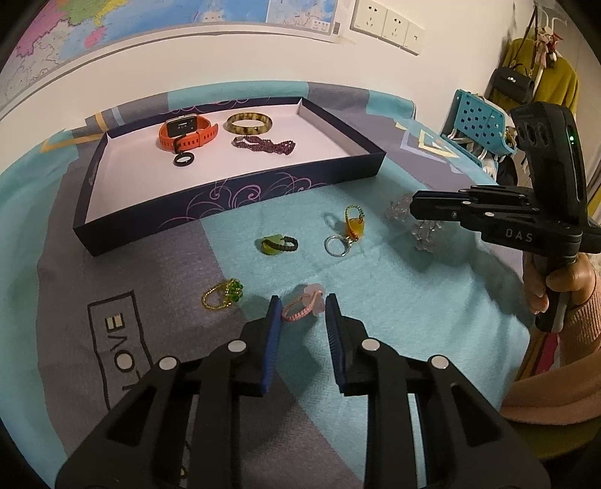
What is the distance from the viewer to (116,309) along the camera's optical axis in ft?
0.351

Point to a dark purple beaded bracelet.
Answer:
(262, 145)

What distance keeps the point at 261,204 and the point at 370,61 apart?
469 mm

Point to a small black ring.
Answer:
[183, 159]

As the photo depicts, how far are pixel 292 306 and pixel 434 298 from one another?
0.111m

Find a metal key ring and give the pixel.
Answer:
(338,246)

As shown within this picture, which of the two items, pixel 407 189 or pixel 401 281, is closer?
pixel 401 281

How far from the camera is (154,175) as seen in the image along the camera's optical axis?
0.186 metres

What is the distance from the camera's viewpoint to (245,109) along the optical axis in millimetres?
284

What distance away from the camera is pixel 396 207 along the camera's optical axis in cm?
21.4

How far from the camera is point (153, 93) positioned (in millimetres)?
246

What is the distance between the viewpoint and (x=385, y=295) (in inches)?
5.93

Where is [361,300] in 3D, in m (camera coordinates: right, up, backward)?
(0.039, -0.038, -0.145)

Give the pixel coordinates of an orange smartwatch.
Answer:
(187, 132)

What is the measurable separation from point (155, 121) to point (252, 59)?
0.196m

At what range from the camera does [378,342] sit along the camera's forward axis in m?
0.077

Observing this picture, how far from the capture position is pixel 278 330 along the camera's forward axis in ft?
0.334

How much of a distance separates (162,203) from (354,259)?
0.142m

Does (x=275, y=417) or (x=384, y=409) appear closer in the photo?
(x=384, y=409)

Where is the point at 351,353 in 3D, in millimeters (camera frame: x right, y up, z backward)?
(18, -40, -76)

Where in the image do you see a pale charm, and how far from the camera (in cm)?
(303, 306), 13.5 cm

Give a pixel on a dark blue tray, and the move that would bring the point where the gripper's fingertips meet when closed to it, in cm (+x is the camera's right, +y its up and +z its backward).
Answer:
(233, 203), offset (-5.3, 6.6, -4.3)

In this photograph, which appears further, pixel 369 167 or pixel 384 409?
pixel 369 167
